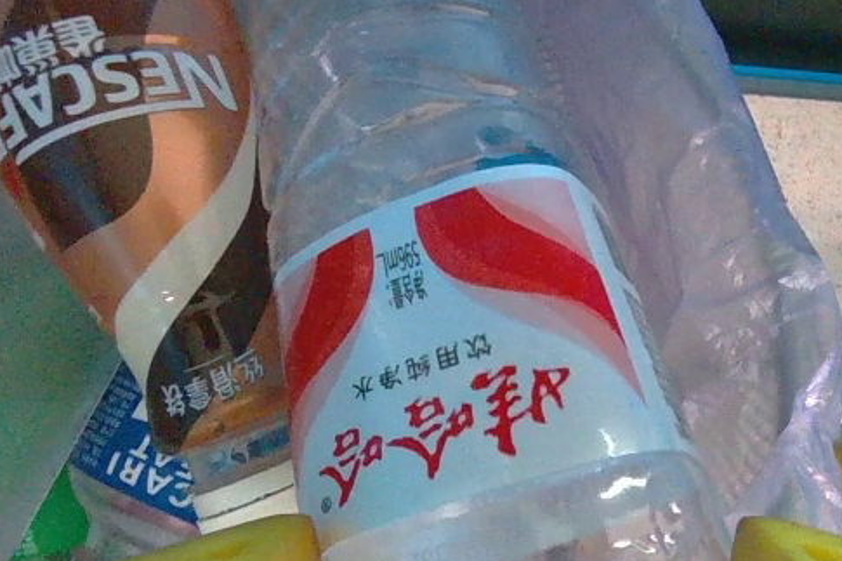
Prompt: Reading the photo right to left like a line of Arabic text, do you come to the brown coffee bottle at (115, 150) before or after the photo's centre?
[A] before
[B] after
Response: [B] after

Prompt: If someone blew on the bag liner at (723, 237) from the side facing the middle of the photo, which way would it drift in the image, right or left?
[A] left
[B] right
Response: [B] right

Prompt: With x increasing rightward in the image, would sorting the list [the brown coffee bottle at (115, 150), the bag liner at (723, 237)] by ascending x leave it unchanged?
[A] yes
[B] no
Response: [A] yes

